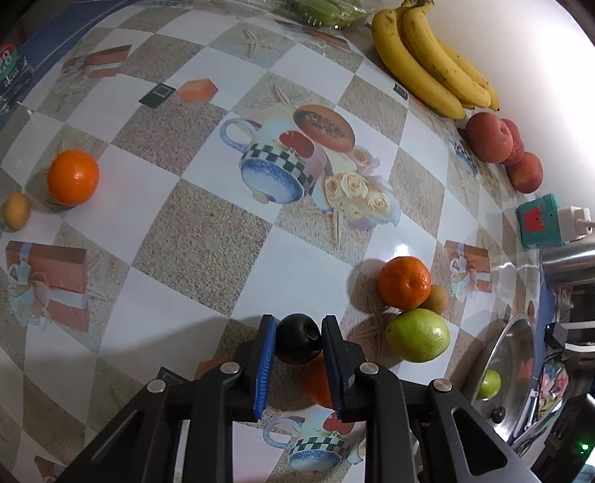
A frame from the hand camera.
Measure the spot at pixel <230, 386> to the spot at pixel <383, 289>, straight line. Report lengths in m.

About 0.118 m

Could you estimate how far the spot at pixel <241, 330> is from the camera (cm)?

About 13.2 cm

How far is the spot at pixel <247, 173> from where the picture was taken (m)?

About 0.151 m

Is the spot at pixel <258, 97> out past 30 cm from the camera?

No

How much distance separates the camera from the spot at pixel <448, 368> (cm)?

About 17.8 cm

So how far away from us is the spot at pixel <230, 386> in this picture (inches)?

About 2.6 in

